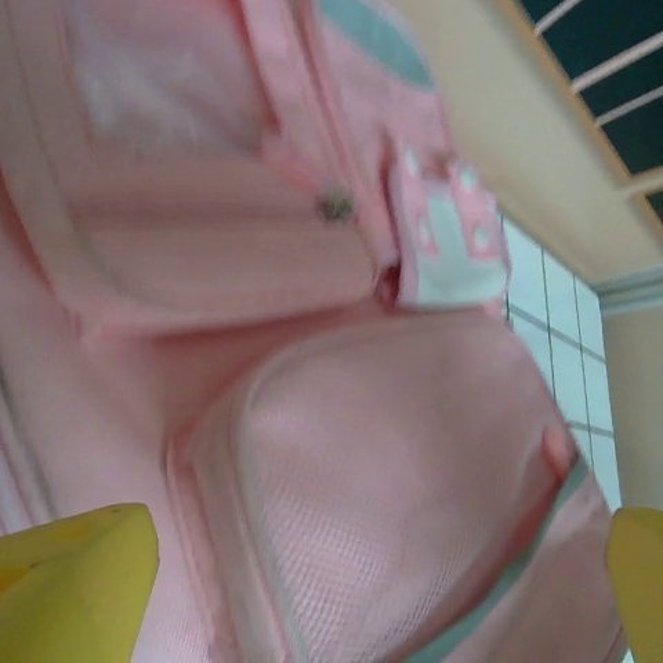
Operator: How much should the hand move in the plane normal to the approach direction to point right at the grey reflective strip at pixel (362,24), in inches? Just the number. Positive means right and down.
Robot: -0.3, -3.6
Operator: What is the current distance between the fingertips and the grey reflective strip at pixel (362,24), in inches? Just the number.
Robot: 9.9
